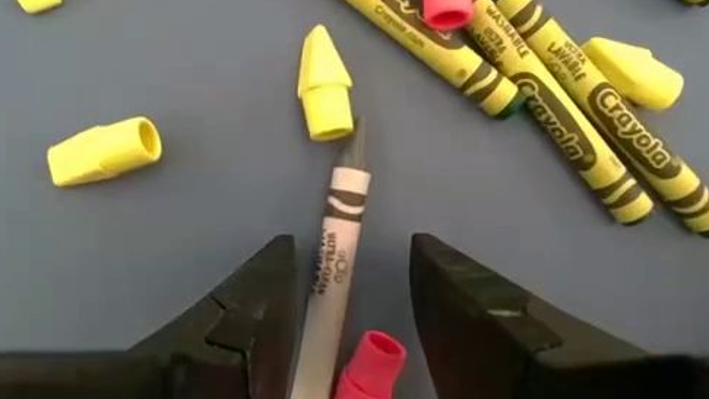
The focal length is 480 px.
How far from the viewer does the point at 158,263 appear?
0.103 meters

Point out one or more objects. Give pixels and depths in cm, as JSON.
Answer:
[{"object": "pale grey-white crayon", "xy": [336, 237], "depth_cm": 10.6}]

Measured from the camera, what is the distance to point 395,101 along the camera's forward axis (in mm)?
115

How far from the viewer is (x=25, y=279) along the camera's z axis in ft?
0.319

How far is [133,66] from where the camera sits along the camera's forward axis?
0.338ft

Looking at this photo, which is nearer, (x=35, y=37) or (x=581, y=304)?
(x=35, y=37)

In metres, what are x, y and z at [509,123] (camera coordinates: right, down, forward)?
(0.038, -0.019, 0.120)

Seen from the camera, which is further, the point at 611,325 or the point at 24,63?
the point at 611,325

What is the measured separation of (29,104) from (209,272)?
2.15 inches

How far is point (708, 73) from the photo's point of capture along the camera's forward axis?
0.132 meters

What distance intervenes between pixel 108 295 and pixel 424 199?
0.075m

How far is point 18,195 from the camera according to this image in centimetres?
9.7

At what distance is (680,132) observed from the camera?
0.425 ft

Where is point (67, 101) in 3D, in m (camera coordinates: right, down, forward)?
(-0.064, -0.022, 0.100)

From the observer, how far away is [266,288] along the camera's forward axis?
0.078m

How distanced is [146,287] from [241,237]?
23 millimetres

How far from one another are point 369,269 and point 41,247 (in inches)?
2.87
